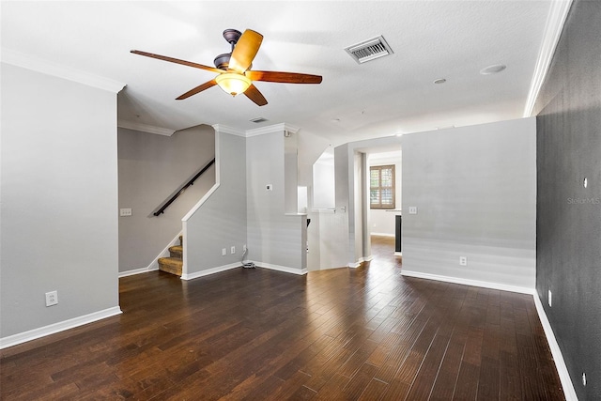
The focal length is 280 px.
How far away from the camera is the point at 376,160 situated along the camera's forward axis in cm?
995

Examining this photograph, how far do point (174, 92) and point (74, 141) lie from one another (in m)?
1.20

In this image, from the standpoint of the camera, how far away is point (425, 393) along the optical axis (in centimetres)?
182

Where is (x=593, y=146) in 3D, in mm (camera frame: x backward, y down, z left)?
(-1457, -286, -1543)

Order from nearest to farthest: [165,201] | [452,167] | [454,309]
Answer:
[454,309] < [452,167] < [165,201]

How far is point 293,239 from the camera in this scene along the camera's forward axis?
499 centimetres

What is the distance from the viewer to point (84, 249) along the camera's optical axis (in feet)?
9.73

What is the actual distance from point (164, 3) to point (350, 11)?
1.29 m

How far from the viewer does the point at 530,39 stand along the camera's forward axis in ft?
7.67

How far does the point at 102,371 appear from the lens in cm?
213

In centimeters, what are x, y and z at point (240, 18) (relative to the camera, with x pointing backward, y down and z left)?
(-203, -134, 44)

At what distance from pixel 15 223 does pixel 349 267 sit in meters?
4.64

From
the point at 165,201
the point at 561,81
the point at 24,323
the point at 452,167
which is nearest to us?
the point at 561,81

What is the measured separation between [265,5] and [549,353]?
3.47 metres

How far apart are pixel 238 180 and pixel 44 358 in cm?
365

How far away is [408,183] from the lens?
462 cm

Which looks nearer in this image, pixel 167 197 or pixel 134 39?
pixel 134 39

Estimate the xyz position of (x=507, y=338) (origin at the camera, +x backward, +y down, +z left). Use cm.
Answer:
(-253, 126, -189)

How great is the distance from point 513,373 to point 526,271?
2216mm

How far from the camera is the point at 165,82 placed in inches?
123

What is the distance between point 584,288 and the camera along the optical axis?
1558mm

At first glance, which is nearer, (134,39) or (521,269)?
(134,39)

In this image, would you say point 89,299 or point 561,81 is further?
point 89,299
